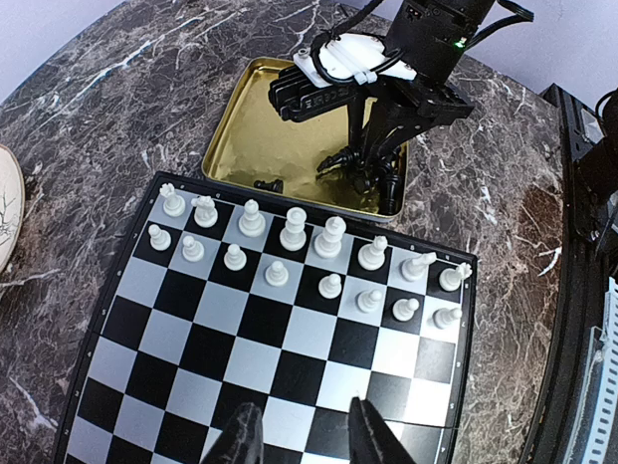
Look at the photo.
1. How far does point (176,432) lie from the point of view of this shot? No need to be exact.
Its depth is about 7in.
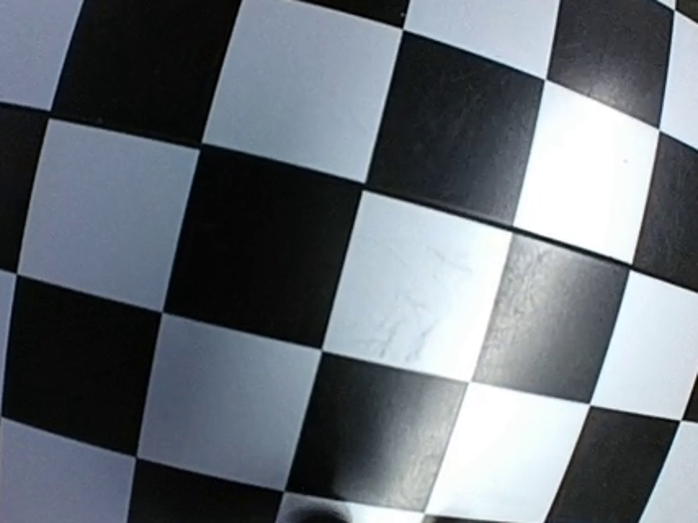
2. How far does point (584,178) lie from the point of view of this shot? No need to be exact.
Its depth is about 4in.
